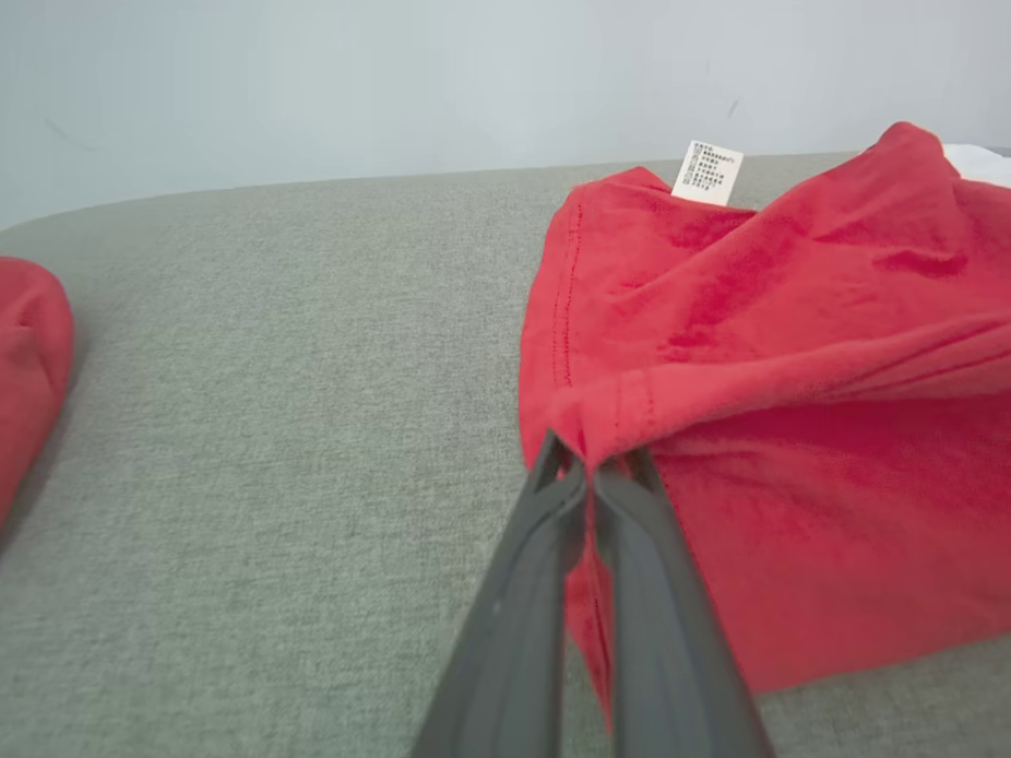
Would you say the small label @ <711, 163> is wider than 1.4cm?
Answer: yes
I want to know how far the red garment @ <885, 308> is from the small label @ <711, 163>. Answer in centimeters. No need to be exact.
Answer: Roughly 10cm.
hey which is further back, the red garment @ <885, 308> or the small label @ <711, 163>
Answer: The small label lies farther out.
